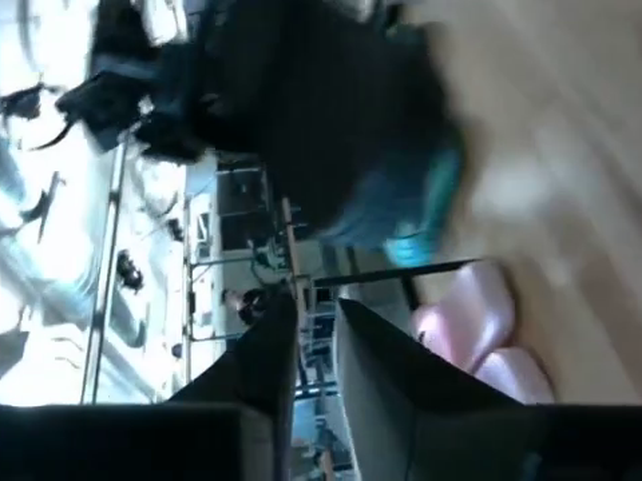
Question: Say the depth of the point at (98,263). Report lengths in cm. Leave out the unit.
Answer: 352.2

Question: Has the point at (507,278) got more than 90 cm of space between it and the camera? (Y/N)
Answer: N.

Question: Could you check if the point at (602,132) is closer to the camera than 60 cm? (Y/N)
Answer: Y.

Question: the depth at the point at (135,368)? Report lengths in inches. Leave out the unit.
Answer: 151.5

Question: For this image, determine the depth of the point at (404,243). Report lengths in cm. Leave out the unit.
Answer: 58.4

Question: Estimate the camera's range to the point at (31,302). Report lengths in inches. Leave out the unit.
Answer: 114.1

